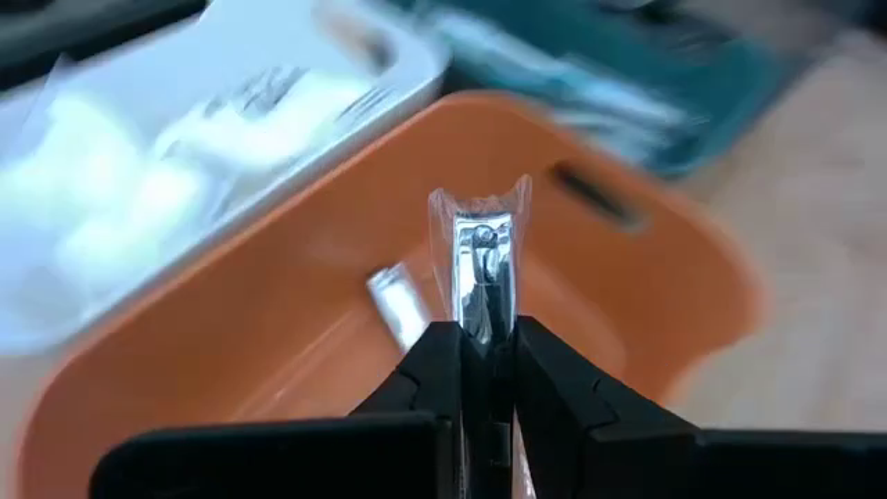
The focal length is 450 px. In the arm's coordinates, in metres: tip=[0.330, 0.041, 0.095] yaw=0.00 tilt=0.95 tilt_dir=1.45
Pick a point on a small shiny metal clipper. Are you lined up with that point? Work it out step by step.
Small shiny metal clipper: at (478, 270)
Spot straight below the gripper: (488, 332)
Gap right in the image ~ -0.007 m
Gap up in the image ~ 0.006 m
Image right, in the arm's axes = (cos(yaw), sin(yaw)) = (cos(0.00), sin(0.00)) = (1.000, 0.000)
Image up, in the arm's axes = (-sin(yaw), cos(yaw)) = (0.000, 1.000)
Move = gap right * image right + gap up * image up = -0.007 * (1.000, 0.000) + 0.006 * (0.000, 1.000) = (-0.007, 0.006) m
Goal = tip + move = (0.330, 0.041) + (-0.007, 0.006) = (0.323, 0.047) m
Length of the move = sqrt((-0.007)**2 + 0.006**2) = 0.009 m
Lined up (within 0.02 m)? 0.009 < 0.02, so yes
